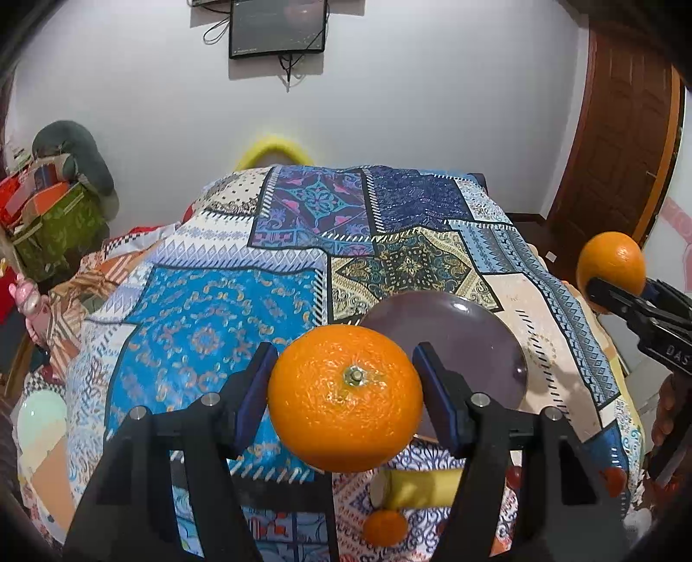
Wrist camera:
I'd like the distance from the camera to the dark purple plate seen at x=476, y=342.
about 27.8 centimeters

Estimate how far the bedspread seen at x=216, y=320 lies from the round orange seen at x=345, y=398 in the physical scene.
about 22.8 centimeters

Pixel x=412, y=59 is how far from the camera?
about 91.6 centimeters

Tell me how far it is between the dark purple plate seen at x=476, y=342 and pixel x=410, y=175.
about 41.1 centimeters

Would you say the yellow banana-like fruit seen at x=422, y=484 sits under 34 centimeters away from the camera? Write 1 for yes and 0 for no.
1

Report the depth value at the round orange seen at x=345, y=398.
about 8.0 centimeters

Along the viewing direction, how far away is the bedspread seen at x=216, y=320?
about 26.0 centimeters

